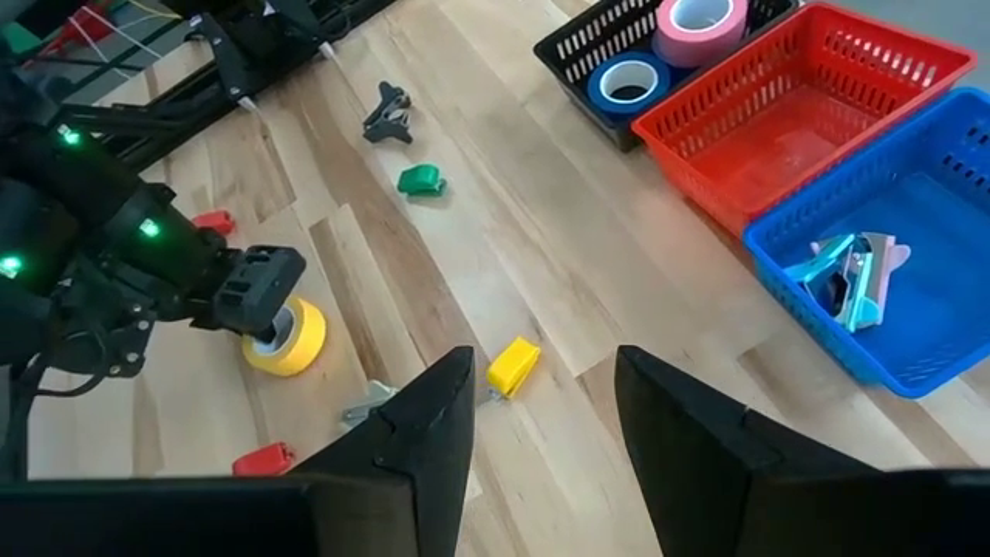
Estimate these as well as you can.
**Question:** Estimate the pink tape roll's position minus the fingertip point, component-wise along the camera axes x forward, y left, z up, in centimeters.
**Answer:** (26.7, -13.7, 21.1)

